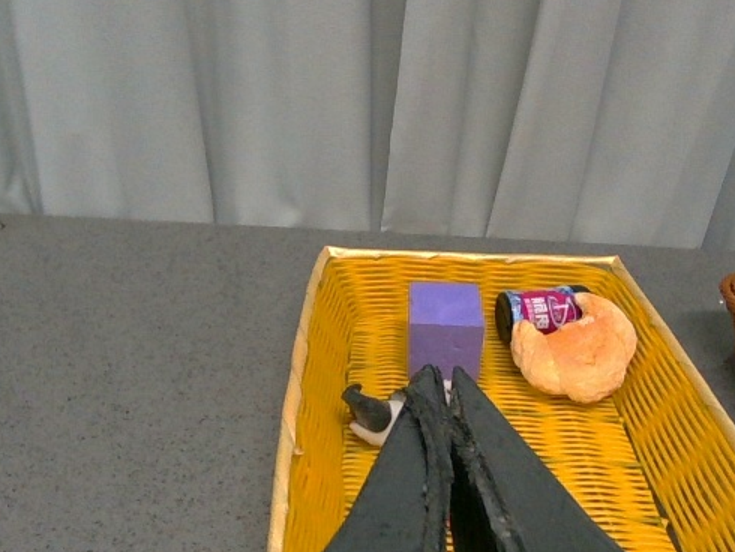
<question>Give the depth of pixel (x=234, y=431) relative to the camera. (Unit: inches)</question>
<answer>17.4 inches</answer>
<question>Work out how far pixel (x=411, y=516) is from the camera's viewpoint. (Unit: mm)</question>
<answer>66 millimetres</answer>
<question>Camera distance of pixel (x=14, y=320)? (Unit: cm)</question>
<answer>54.2 centimetres</answer>
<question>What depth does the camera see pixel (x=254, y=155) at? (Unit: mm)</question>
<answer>667 millimetres</answer>
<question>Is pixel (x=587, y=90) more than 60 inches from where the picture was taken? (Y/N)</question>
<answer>N</answer>
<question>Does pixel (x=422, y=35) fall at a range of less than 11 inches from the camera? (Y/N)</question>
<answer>N</answer>
